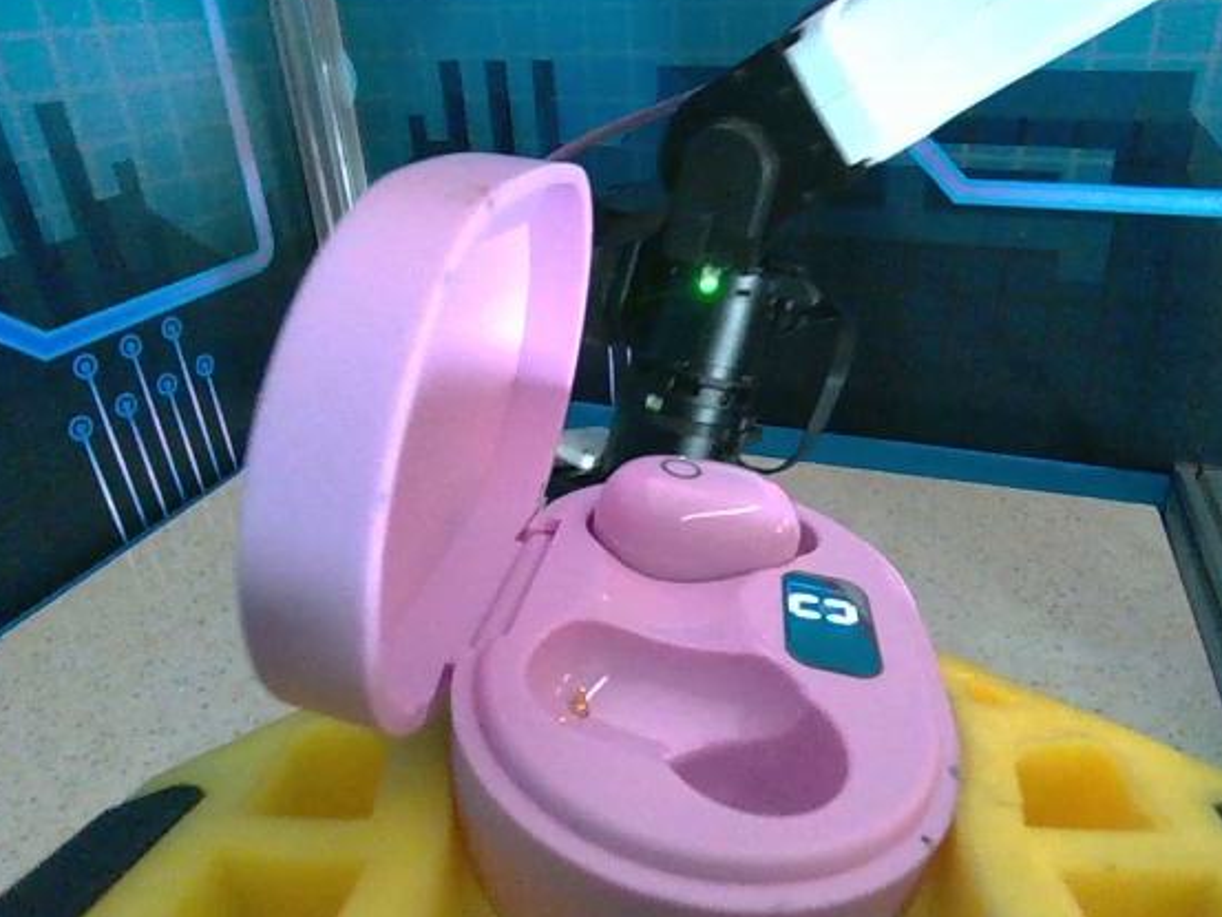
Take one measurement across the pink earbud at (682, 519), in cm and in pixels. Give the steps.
Physical size ≈ 2.2 cm
Endpoints: (593, 519), (798, 519)
Size in the image = 798 − 593 = 205 px
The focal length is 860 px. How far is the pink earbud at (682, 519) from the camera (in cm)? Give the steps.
Distance = focal length × physical size ÷ size in the image = 860 × 2.2 ÷ 205 = 9.2 cm
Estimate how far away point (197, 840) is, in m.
0.06
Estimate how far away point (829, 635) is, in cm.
8.0
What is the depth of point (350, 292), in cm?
6.2
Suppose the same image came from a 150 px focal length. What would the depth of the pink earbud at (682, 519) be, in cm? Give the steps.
Distance = focal length × physical size ÷ size in the image = 150 × 2.2 ÷ 205 = 1.6 cm
